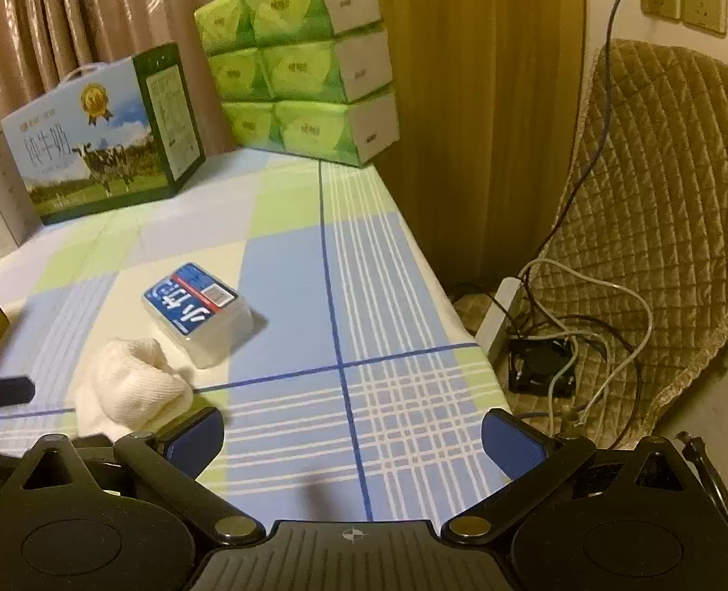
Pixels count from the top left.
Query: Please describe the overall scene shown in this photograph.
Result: A robotic gripper is positioned in front of a table covered with a blue, green and white checked cloth. On the table are a printed carton, a stack of green packages, a small clear container with a blue label and a bunched white fabric item. To the right, cables and a small black fan rest on a seat with a brown quilted cover.
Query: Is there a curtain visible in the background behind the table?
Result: Yes, there is.
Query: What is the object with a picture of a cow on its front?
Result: A carton of milk.
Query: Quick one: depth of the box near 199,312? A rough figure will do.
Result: approximately 26 cm
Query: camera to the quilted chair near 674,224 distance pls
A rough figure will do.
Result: approximately 43 cm
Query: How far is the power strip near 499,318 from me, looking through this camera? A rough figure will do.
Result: approximately 59 cm
